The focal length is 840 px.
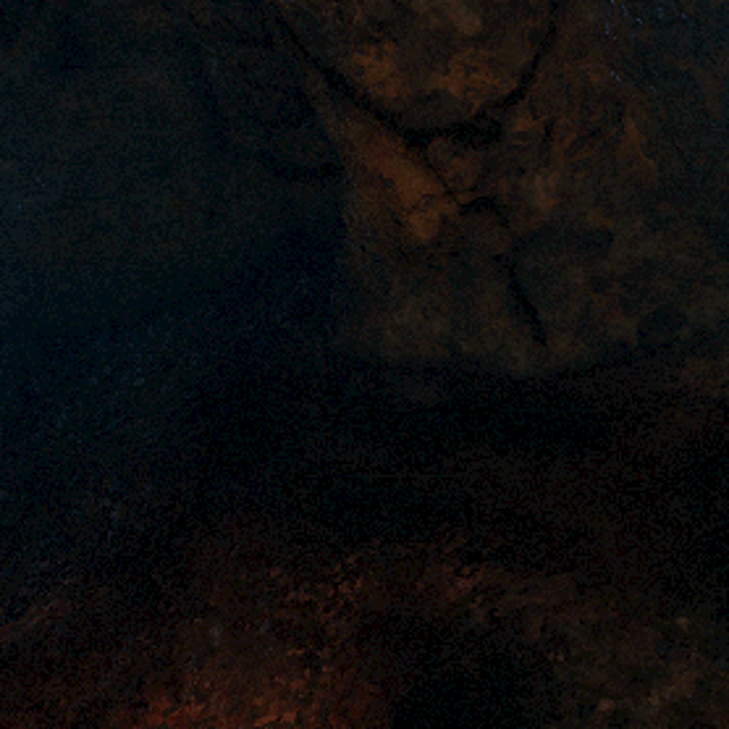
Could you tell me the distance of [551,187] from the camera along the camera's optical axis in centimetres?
382

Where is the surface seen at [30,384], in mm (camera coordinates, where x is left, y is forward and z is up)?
(2398, 6127, -128)

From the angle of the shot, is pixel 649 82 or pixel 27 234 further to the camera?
pixel 27 234

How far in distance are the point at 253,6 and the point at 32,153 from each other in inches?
88.3

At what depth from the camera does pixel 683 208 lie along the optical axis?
12.8 feet

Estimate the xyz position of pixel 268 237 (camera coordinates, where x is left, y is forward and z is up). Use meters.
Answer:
(0.69, 6.15, 0.95)

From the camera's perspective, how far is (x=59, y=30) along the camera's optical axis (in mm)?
6043

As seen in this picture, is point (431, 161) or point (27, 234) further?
point (27, 234)

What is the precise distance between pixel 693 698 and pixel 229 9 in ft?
14.4

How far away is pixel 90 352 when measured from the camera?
6.31 meters

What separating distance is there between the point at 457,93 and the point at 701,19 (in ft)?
9.30

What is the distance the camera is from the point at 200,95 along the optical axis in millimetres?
6001

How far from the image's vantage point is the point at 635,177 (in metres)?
3.83

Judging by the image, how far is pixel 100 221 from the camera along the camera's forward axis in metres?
6.28

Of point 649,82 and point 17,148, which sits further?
point 17,148

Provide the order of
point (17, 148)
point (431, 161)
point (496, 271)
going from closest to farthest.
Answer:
1. point (431, 161)
2. point (496, 271)
3. point (17, 148)

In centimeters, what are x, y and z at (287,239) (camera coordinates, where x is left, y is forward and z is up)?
(56, 619, 93)

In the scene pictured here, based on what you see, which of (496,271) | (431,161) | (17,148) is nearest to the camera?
(431,161)

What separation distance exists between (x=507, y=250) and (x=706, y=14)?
288 cm

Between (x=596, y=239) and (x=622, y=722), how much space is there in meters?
2.19

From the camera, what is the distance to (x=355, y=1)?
367 cm

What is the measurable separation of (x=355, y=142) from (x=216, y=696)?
2.49m

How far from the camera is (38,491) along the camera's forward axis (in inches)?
186
